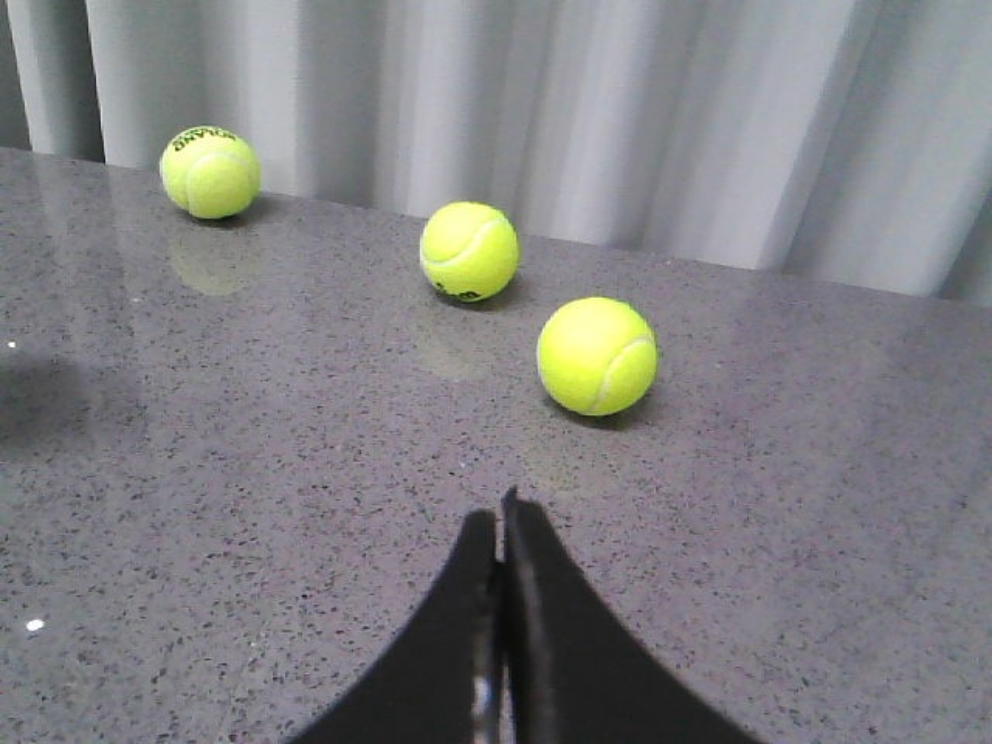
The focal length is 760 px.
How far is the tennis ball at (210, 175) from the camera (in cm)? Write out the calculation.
Real size ≈ 6.5 cm
Edges: (210, 126), (210, 217)
Size in the image = 217 − 126 = 91 px
Depth = focal length × real size / size in the image = 760 × 6.5 / 91 = 54.3 cm
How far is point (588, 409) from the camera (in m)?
0.416
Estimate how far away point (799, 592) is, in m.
0.345
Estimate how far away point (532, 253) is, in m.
0.616
